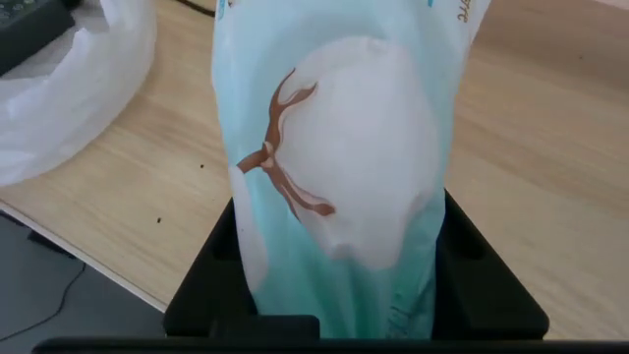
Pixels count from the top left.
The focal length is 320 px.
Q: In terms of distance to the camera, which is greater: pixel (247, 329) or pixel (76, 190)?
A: Pixel (76, 190)
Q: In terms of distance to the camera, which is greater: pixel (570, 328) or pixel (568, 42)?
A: Pixel (568, 42)
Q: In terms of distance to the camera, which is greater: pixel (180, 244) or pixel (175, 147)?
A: Pixel (175, 147)
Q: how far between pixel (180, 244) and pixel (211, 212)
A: 1.3 inches
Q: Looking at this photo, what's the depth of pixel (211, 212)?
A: 10.0 inches
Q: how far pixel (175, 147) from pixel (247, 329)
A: 9.9 inches
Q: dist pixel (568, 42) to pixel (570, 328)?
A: 12.9 inches
